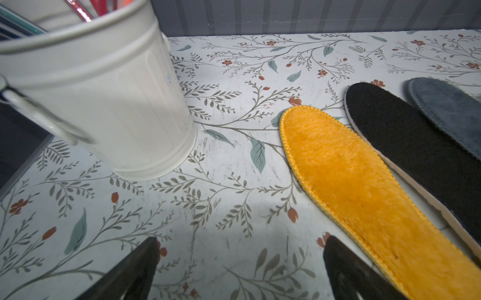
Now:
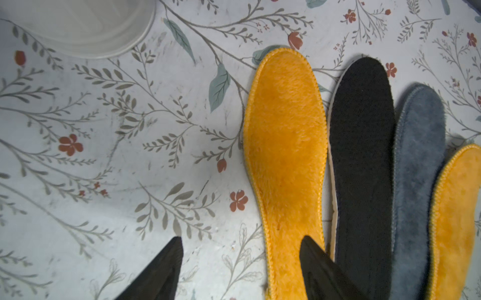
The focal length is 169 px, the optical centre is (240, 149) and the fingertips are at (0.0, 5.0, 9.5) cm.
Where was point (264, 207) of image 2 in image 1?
[362, 237]
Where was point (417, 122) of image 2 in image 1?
[437, 100]
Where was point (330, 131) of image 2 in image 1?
[369, 140]
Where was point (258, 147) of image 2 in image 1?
[317, 180]
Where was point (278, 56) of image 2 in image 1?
[290, 113]
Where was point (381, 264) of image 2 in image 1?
out of view
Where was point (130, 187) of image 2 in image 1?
[216, 276]
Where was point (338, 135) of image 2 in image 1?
[378, 140]
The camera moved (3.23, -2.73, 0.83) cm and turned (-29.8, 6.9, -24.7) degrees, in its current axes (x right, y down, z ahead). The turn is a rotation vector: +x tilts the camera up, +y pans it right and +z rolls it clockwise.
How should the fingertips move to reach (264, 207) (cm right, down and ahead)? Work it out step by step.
Match in image 1: (362, 237)
Lens distortion: small
With the camera's turn undone = (362, 237) rotated by (29.8, -6.9, 24.7) degrees = (297, 171)
Disparity in y = 171 - 207 = -36 px
Pixels from centre = 171 - 149 = 22 px
Depth = (focal length * move down - pixels from centre * move ahead) / disparity = (169 * (-2.73) - 22 * 0.83) / (-36) = (-461.37 - 18.26) / (-36) = -479.63 / (-36) = 13.3 cm
Right of the camera ~ 1.9 cm
Down from the camera ~ 4.2 cm
From the fingertips = (right, down, depth) - fingertips = (1.9, 4.2, 13.3) - (0.0, 5.0, 9.5) = (1.9, -0.8, 3.8) cm
Is that point where the fingertips would close? no
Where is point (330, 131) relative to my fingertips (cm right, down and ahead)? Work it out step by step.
Match in image 1: (369, 140)
Lens distortion: small
With the camera's turn undone = (369, 140) rotated by (29.8, -6.9, 24.7) degrees = (359, 104)
Disparity in x = 359 - 330 = 29 px
Pixels from centre = 359 - 240 = 119 px
Depth = (focal length * move right - pixels from centre * move ahead) / disparity = (169 * 3.23 - 119 * 0.83) / 29 = (545.87 - 98.77) / 29 = 447.1 / 29 = 15.4 cm
Right of the camera = (x - centre x) * depth / focal length = (330 - 240) * 15.4 / 169 = 8.2 cm
Down from the camera = (y - centre y) * depth / focal length = (131 - 149) * 15.4 / 169 = -1.6 cm
From the fingertips = (right, down, depth) - fingertips = (8.2, -1.6, 15.4) - (0.0, 5.0, 9.5) = (8.2, -6.6, 5.9) cm
Is that point where the fingertips would close? no
